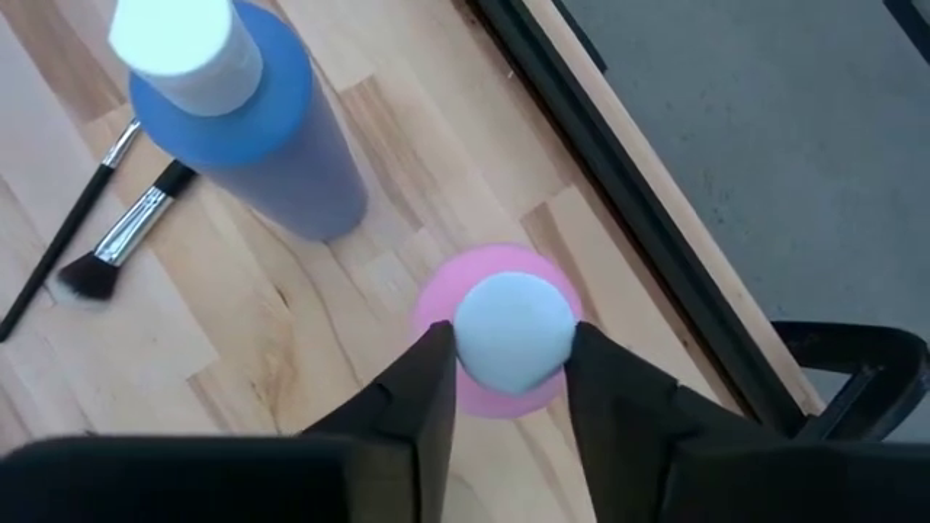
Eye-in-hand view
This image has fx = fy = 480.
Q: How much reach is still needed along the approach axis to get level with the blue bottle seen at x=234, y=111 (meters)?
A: 0.035
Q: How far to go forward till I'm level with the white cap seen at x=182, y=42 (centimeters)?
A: 1.9
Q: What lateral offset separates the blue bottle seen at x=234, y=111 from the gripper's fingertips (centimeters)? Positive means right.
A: -7.2
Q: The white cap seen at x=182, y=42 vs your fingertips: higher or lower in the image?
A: Higher.
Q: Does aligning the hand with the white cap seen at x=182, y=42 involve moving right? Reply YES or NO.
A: NO.
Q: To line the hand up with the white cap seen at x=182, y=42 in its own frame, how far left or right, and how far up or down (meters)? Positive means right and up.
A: -0.073, 0.065
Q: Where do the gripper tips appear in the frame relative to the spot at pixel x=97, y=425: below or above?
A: Above.
